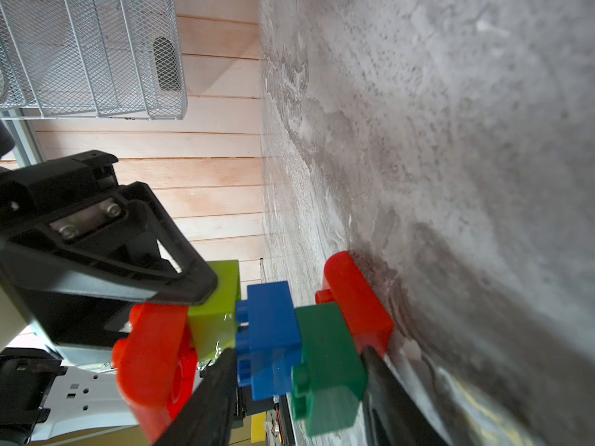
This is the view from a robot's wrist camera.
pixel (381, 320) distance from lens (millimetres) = 101
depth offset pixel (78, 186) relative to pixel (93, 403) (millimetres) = -183
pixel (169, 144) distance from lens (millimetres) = 518
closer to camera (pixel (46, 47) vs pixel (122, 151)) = pixel (46, 47)
